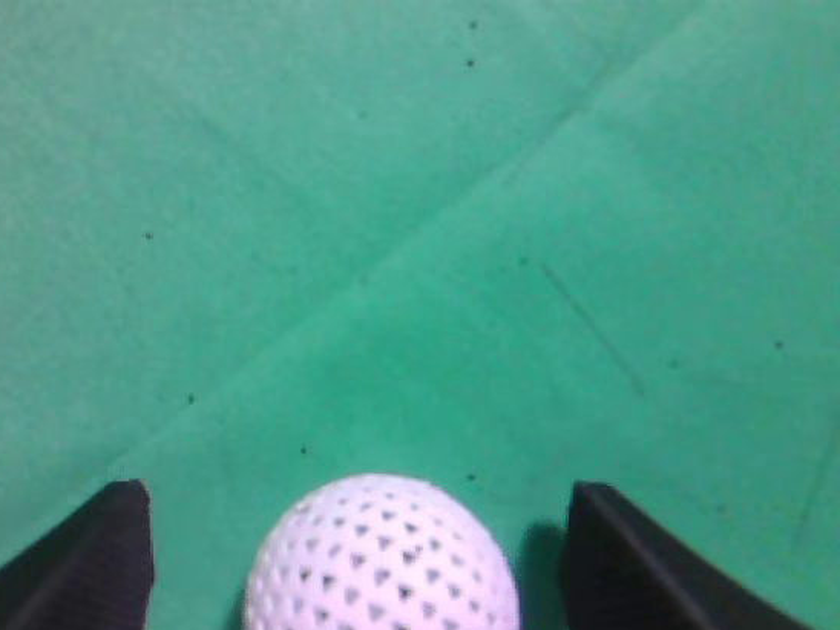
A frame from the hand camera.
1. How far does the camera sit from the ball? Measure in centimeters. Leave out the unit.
9.5
